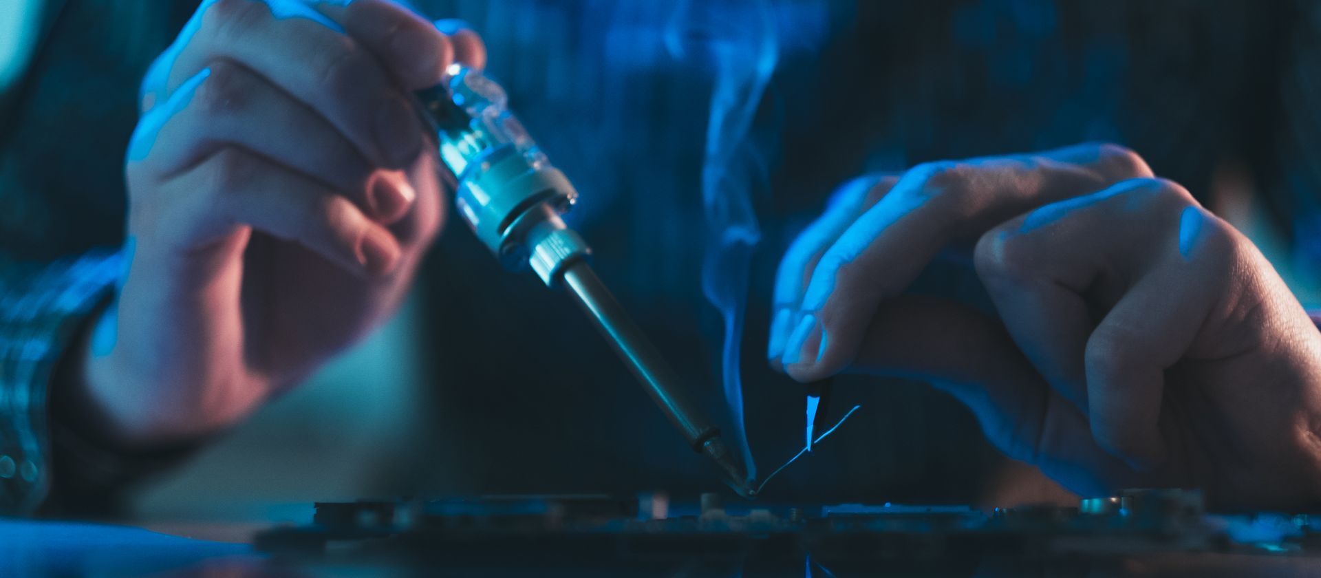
- For a two-finger grasp, how wide is the soldering iron seen at (x=543, y=238)?
- 24 mm
- Before I go further, how long is the metal shaft of soldering iron seen at (x=653, y=369)?
(A) 38 mm
(B) 68 mm
- B
- Depth-wise, which is further back, the thin solder wire or the metal shaft of soldering iron seen at (x=653, y=369)?
(A) the metal shaft of soldering iron
(B) the thin solder wire
- B
- Where along the depth axis is the soldering iron seen at (x=543, y=238), counting from the camera?
(A) 238 mm
(B) 50 mm
(C) 23 mm
(D) 109 mm
- A
